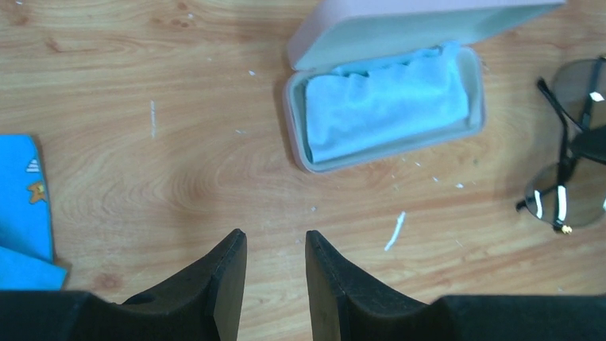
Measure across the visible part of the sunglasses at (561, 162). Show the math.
Real size ≈ 15.3 cm
Edge pixels: (561, 67), (561, 233)
Size in pixels = 233 - 67 = 166 px
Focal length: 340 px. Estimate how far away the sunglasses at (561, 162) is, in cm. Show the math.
Distance from the camera = focal length * real size / size in pixels = 340 * 15.3 / 166 = 31.3 cm
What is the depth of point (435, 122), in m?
0.262
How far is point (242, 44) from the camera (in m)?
0.225
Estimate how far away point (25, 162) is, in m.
0.189
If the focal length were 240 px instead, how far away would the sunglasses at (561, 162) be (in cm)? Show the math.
Distance from the camera = focal length * real size / size in pixels = 240 * 15.3 / 166 = 22.1 cm
